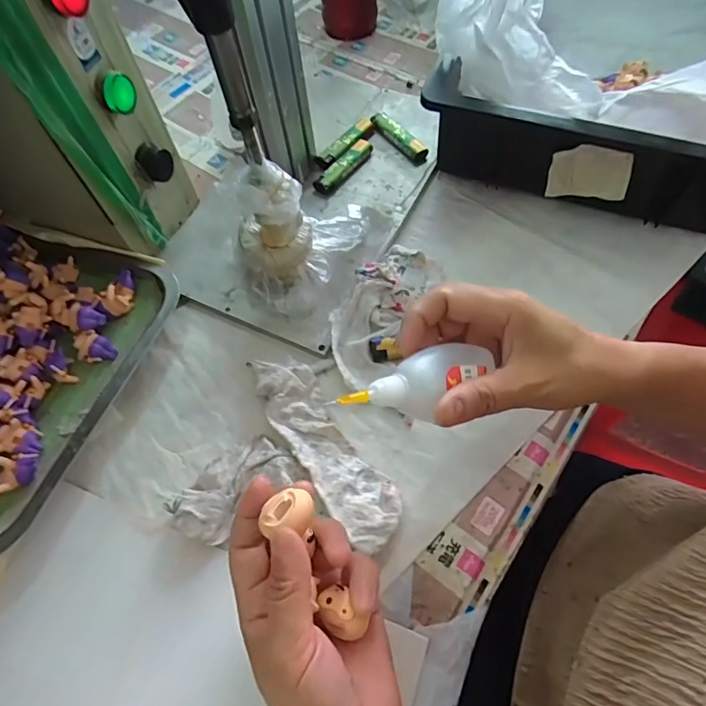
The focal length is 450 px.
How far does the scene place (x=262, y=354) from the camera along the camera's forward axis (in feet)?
1.29

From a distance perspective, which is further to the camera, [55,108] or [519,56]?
[519,56]

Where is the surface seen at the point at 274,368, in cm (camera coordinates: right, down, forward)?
(-6.5, 1.3, 37.5)

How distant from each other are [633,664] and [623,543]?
0.345ft

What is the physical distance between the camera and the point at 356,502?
0.32 m

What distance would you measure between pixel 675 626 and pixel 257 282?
1.263ft

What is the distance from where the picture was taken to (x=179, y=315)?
42.2 cm

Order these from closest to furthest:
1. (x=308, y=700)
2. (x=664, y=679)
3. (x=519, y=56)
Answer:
(x=308, y=700)
(x=664, y=679)
(x=519, y=56)

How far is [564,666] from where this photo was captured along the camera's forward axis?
33.0cm

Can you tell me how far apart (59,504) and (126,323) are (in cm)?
15.5

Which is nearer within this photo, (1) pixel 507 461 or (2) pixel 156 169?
(1) pixel 507 461

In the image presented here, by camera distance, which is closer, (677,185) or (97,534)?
(97,534)

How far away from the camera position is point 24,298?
38.4 centimetres

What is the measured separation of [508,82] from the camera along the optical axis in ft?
1.34

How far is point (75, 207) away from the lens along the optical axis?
42.4cm

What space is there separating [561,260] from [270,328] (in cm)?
26.9

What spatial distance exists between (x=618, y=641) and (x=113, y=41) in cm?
54.3

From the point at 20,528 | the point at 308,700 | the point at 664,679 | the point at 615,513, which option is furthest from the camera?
the point at 615,513

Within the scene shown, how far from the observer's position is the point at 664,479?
0.42m

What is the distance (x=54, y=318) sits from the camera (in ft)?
1.26

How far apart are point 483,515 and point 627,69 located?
50.9 cm

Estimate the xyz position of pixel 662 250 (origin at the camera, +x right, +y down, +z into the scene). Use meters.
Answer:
(0.284, -0.094, 0.417)

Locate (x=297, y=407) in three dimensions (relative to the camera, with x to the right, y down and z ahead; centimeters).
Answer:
(-4.5, 4.4, 36.6)
